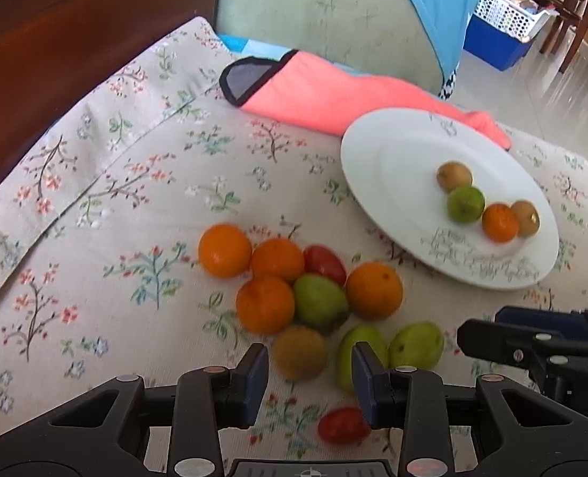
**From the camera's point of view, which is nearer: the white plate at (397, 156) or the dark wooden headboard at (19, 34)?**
dark wooden headboard

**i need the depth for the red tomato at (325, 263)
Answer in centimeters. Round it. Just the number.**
23

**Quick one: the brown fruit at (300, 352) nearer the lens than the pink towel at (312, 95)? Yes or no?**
Yes.

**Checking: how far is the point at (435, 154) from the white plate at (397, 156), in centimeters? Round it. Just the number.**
4

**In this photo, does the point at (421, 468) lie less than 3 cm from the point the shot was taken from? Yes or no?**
No.

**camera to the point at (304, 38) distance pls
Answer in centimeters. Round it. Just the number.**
47

